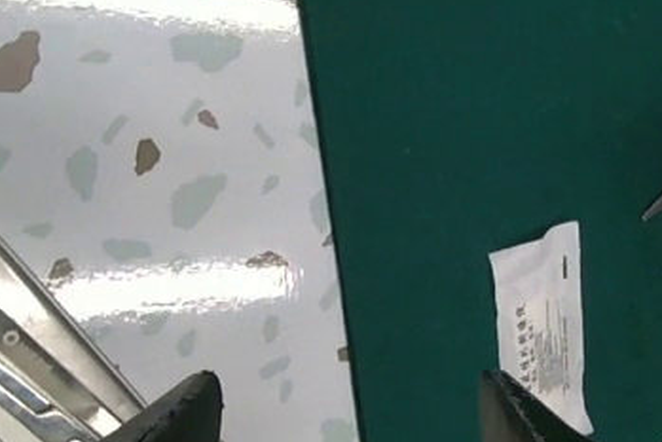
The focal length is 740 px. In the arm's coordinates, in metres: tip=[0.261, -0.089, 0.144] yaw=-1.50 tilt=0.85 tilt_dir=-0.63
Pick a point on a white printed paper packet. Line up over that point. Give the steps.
White printed paper packet: at (537, 276)
Spot straight below the gripper: (133, 254)
Error right in the image: about 0.202 m
Error up in the image: about -0.037 m
Image right, in the arm's axes = (cos(yaw), sin(yaw)) = (cos(-1.50), sin(-1.50)) = (0.071, -0.997)
Image up, in the arm's axes = (-sin(yaw), cos(yaw)) = (0.997, 0.071)
Move = error right * image right + error up * image up = 0.202 * (0.071, -0.997) + (-0.037) * (0.997, 0.071) = (-0.023, -0.204) m
New position = tip + move = (0.261, -0.089) + (-0.023, -0.204) = (0.238, -0.293) m
Distance to move = sqrt((-0.023)^2 + (-0.204)^2) = 0.205 m
Lined up before moving (within 0.02 m)? 0.205 >= 0.02, so no
